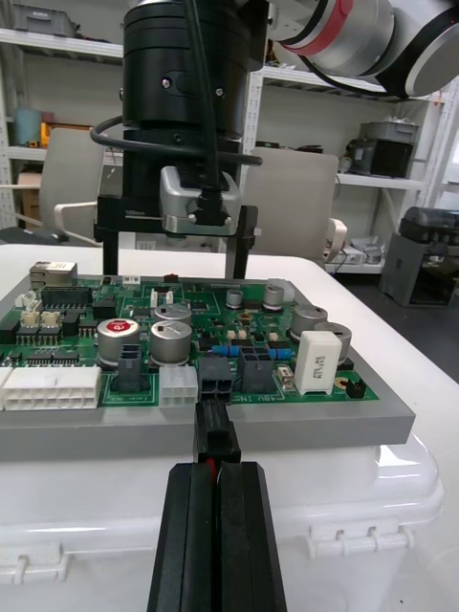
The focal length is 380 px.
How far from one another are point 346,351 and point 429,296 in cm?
292.9

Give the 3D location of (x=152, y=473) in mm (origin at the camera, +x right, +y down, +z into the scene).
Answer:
(-27, 63, 138)

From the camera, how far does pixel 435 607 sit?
214mm

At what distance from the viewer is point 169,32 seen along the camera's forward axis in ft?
0.699

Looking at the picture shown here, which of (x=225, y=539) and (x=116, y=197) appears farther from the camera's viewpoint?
(x=116, y=197)

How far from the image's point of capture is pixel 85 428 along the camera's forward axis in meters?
0.124

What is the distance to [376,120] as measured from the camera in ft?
9.174

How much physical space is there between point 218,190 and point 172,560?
0.154 metres

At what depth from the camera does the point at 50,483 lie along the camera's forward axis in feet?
0.443

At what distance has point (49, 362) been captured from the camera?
0.161 meters

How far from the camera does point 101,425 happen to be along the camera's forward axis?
125mm

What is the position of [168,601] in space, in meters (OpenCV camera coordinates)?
(-0.011, 0.057, 0.070)

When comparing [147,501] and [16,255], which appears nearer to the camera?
[147,501]

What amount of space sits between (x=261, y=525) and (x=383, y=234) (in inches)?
127.86

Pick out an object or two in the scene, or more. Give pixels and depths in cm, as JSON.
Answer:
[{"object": "black socket", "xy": [215, 375], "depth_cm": 13.6}]

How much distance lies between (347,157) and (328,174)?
128.6 cm

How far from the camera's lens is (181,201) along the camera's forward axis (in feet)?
0.607

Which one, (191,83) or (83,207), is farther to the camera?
(83,207)
